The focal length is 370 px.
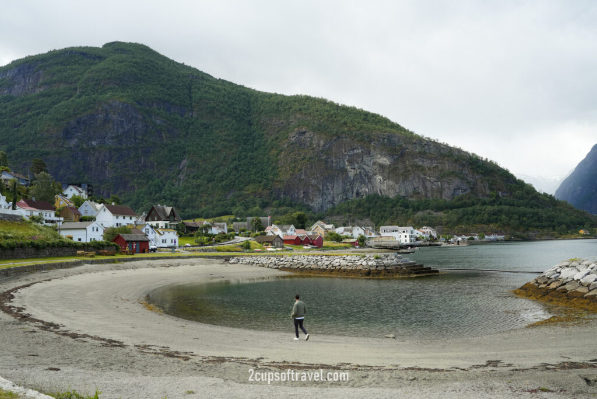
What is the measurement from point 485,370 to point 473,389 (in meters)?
2.77

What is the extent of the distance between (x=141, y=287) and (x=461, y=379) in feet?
99.6

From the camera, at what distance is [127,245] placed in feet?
215

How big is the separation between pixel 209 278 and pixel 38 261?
18502 mm

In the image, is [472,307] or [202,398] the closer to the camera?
[202,398]

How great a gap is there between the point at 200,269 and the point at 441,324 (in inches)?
1522

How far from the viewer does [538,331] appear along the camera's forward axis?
18.9 m

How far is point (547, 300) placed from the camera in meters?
28.0

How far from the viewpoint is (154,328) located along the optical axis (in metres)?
18.5

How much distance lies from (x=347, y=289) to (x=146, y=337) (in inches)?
938

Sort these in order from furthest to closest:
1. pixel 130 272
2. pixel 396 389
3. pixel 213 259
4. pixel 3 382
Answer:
pixel 213 259 > pixel 130 272 > pixel 396 389 > pixel 3 382

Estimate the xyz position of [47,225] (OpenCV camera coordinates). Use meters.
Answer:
(-46.10, 4.82, 67.44)

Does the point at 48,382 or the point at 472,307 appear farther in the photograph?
the point at 472,307

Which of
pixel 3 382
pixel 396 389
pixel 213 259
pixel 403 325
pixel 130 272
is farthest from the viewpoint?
pixel 213 259

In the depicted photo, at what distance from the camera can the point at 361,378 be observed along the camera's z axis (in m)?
11.6

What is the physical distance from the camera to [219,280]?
44875 millimetres

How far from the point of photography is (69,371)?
10562mm

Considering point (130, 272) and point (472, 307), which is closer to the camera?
point (472, 307)

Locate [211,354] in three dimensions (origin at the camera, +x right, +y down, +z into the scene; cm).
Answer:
(-334, 595, 1408)

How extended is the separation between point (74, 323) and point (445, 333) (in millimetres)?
18733

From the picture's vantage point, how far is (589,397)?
388 inches

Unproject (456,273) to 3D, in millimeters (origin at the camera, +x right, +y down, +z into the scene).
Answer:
(22150, 10317, 51562)

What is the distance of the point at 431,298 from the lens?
101 feet
